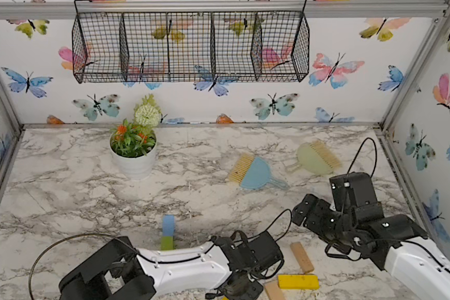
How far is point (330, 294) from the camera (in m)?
0.898
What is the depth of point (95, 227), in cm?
100.6
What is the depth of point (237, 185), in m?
1.090
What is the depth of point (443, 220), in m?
1.017
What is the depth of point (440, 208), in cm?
103.1
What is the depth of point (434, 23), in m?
0.979
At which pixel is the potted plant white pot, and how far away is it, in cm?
(133, 144), 97.6 cm
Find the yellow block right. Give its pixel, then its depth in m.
(285, 280), 0.908 m
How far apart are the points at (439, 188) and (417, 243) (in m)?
0.607
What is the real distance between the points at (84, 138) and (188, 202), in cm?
40.0
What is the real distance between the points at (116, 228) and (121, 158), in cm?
18.3
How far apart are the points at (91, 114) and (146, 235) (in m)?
0.470
